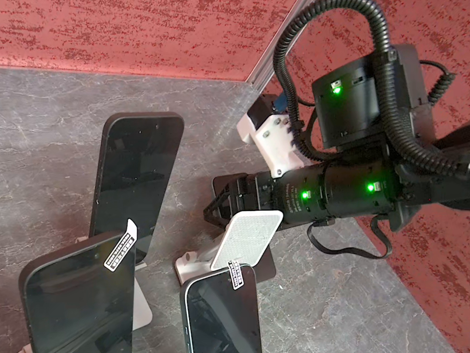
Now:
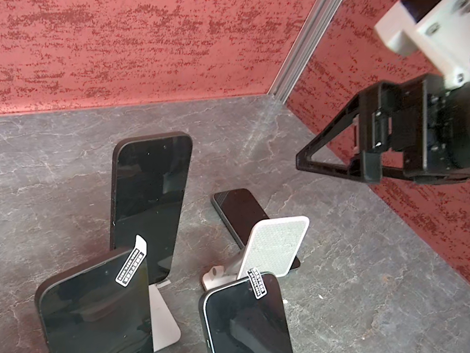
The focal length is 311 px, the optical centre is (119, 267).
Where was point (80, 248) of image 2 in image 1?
[53, 223]
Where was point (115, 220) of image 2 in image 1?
[98, 198]
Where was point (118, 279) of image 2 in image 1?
[106, 264]
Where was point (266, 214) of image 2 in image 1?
[239, 204]
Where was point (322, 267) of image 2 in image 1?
[284, 259]
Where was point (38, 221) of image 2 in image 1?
[10, 189]
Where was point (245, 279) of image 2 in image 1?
[225, 270]
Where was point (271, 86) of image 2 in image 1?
[250, 74]
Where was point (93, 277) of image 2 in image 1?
[78, 258]
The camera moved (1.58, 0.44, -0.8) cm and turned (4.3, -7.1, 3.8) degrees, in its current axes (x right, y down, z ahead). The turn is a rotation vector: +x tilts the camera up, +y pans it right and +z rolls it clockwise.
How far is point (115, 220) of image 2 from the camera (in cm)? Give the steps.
In image 1: (98, 198)
Lens distortion: small, but non-square pixels can throw off triangulation
Depth ≈ 26.3 cm
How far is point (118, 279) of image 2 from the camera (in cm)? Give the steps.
In image 1: (106, 264)
Lens distortion: small
With the camera's turn undone = (106, 264) rotated by (-4.3, 7.1, -3.8) degrees = (145, 287)
Disparity in x = 145 - 118 = 27 px
Pixels from centre = 145 - 119 = 26 px
Depth = (focal length × move right - pixels from centre × move ahead) / disparity = (311 × 1.58 - 26 × (-0.8)) / 27 = (491.38 - (-20.8)) / 27 = 512.18 / 27 = 19.0 cm
